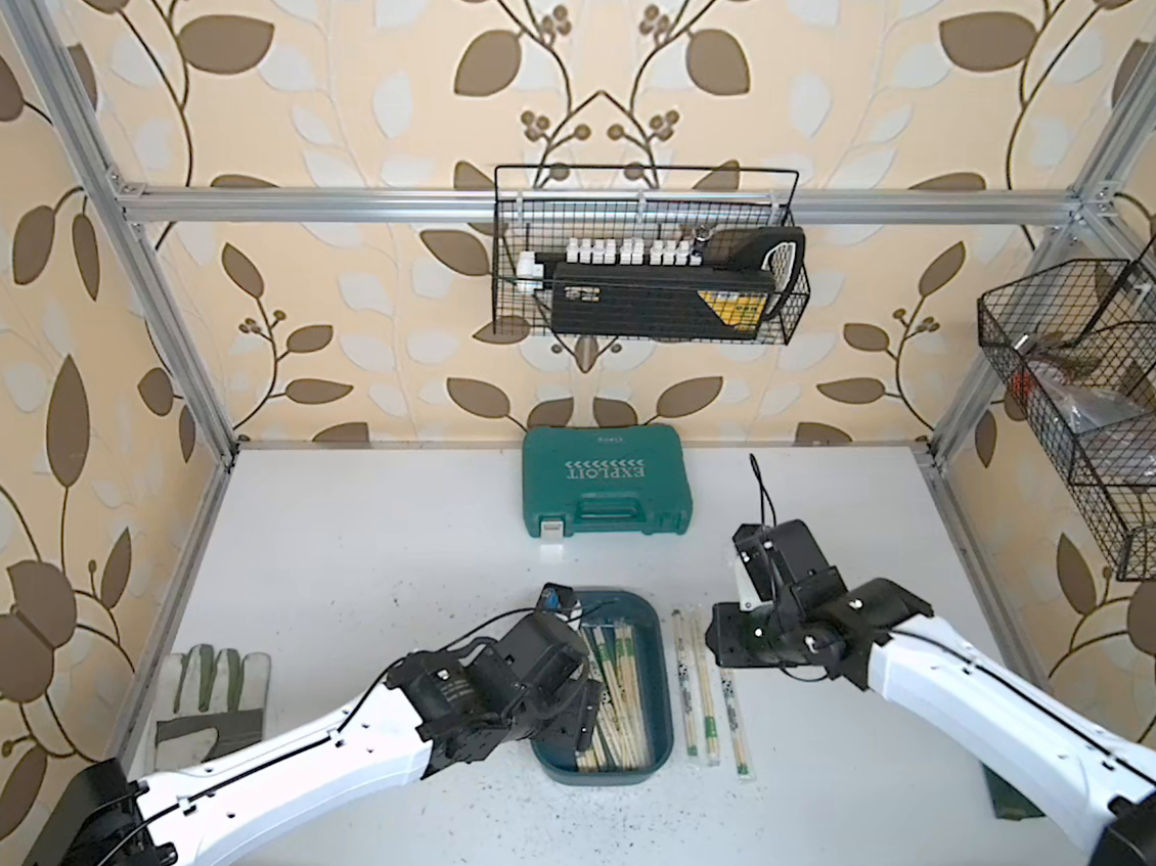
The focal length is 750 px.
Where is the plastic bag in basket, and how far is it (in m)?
(1116, 436), 0.712 m
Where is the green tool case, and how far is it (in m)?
(578, 479), 1.117 m
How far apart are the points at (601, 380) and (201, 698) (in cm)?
71.5
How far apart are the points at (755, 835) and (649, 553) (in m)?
0.41
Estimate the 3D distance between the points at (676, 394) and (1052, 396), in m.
0.53
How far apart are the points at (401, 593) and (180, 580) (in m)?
0.35
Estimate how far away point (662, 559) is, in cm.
109.0
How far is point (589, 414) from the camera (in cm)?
122.1
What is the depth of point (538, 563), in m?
1.11
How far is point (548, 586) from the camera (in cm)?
73.3
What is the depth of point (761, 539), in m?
0.67
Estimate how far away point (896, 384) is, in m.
1.18
